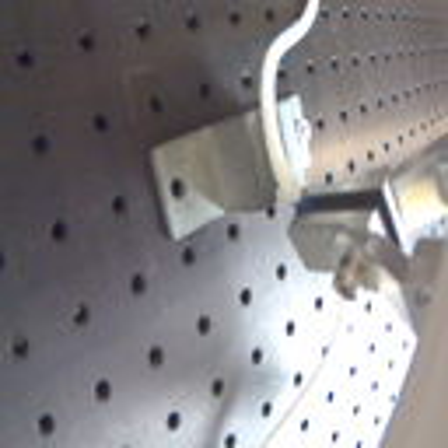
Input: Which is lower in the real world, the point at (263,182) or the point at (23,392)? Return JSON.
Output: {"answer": "point at (23,392)"}
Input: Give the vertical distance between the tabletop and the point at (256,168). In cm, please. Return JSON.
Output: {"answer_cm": 2.9}
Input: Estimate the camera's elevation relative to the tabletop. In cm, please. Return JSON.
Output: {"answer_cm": 13.5}
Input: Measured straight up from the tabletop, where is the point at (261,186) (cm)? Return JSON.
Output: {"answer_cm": 2.9}
